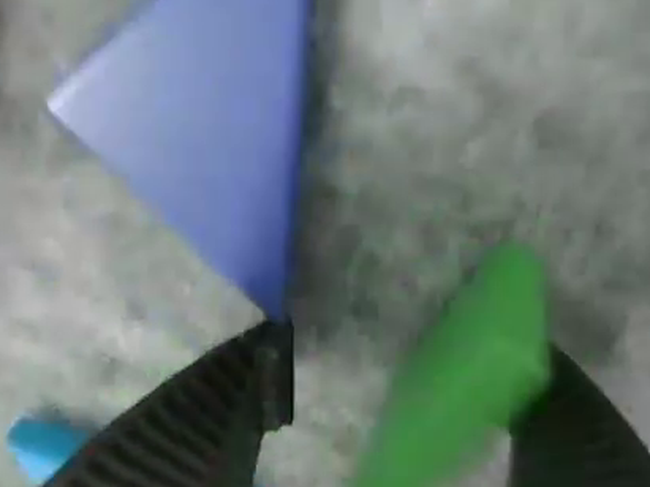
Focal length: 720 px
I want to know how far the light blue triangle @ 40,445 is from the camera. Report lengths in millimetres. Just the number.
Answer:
126
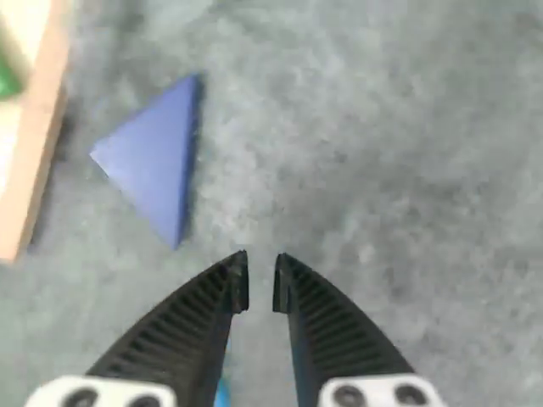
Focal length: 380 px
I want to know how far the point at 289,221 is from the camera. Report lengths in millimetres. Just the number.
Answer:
154
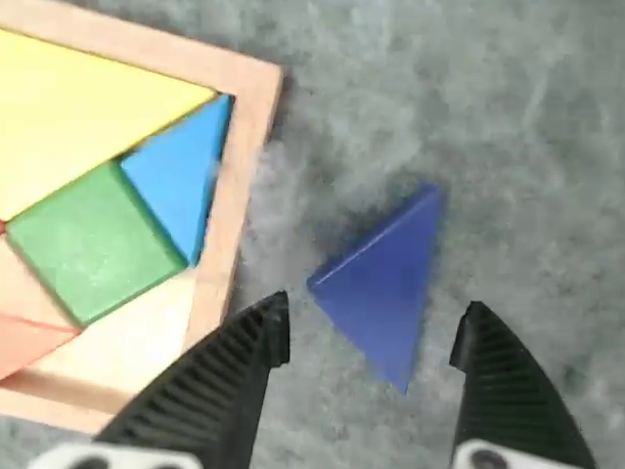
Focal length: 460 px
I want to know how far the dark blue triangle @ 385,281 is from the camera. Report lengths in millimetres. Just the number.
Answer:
133
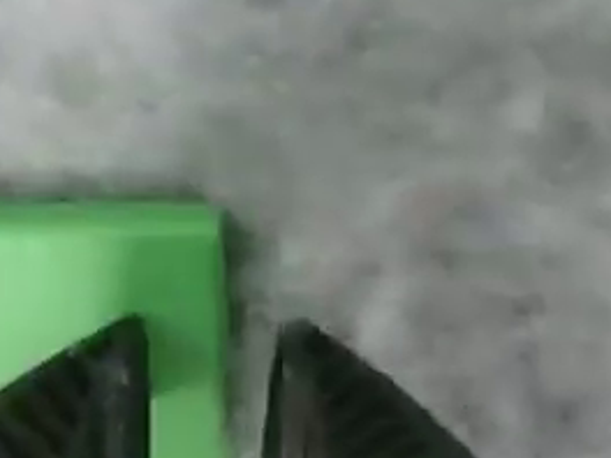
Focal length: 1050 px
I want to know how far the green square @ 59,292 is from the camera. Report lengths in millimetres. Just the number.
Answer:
116
